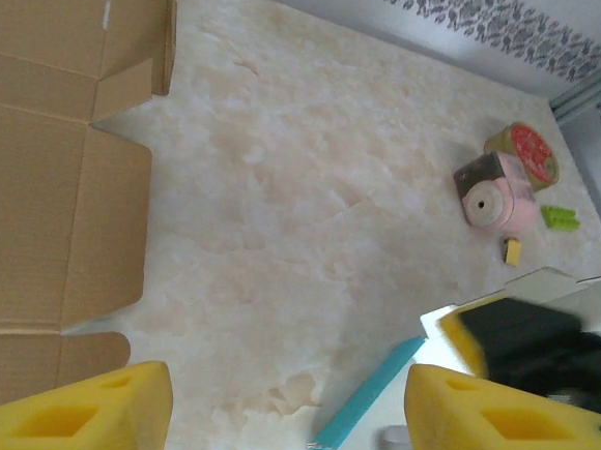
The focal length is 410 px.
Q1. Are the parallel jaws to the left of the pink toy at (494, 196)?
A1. Yes

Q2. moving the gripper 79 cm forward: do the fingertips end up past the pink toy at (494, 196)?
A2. Yes

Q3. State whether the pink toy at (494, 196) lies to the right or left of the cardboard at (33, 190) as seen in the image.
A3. Right

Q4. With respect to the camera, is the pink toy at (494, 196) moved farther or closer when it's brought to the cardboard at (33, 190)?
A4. Closer

